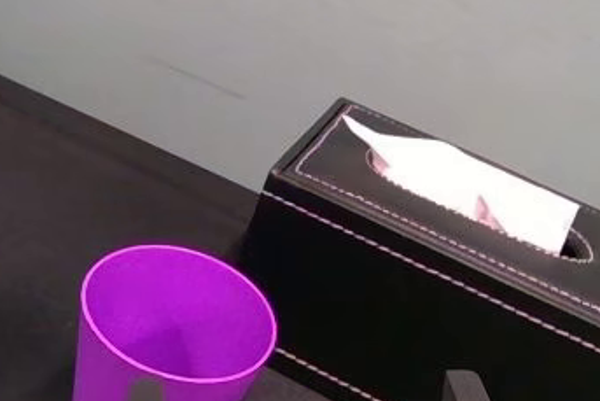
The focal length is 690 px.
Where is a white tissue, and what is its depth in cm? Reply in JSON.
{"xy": [434, 170], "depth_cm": 33.0}
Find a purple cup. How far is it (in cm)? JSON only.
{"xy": [174, 317], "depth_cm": 25.7}
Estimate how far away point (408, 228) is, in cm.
28.5
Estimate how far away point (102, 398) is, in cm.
20.6
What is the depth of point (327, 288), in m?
0.300
